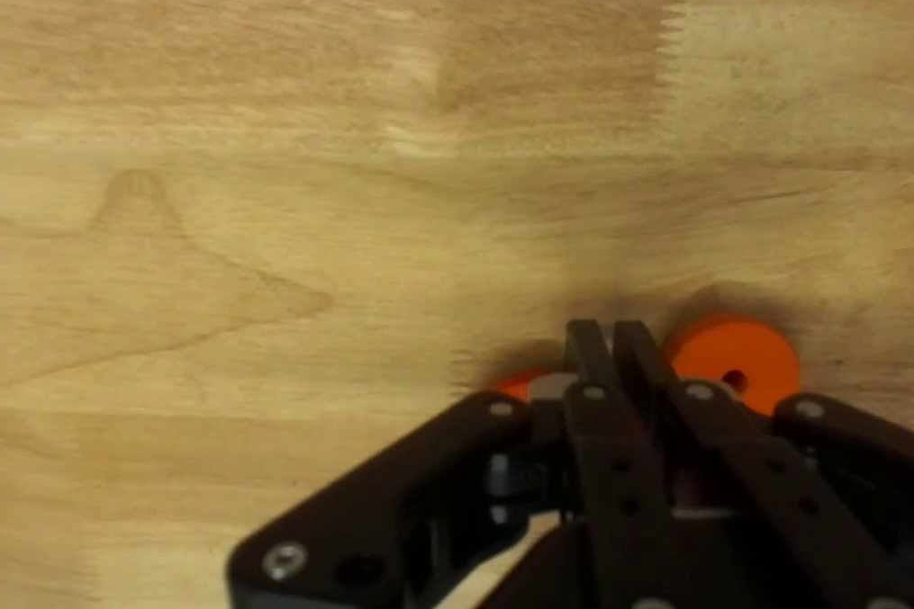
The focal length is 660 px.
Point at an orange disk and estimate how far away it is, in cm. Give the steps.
Location: (732, 351)
Endpoints: (682, 331), (800, 386)
Apparent size = sqrt((800 - 682)^2 + (386 - 331)^2) = 130 px
Real size: about 3.4 cm
Distance = focal length * real size / apparent size = 660 * 3.4 / 130 = 17.3 cm
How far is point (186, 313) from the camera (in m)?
0.182
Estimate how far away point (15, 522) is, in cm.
20.2
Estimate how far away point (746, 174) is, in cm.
16.8
